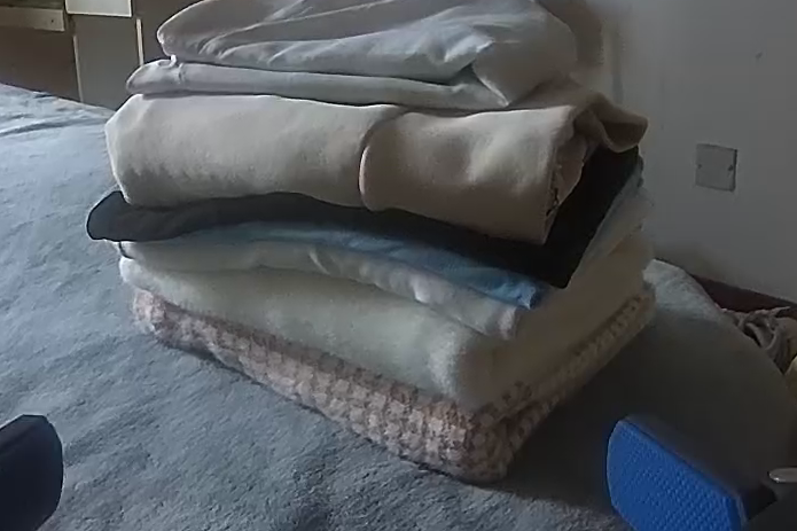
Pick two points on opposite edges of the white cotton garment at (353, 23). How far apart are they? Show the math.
True span ≈ 22.2 cm
Edge pixels: (195, 3), (576, 53)
Apparent span = √((576 − 195)² + (53 − 3)²) = 384 px
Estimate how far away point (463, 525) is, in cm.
40.2
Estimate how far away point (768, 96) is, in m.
1.419
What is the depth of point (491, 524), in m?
0.404
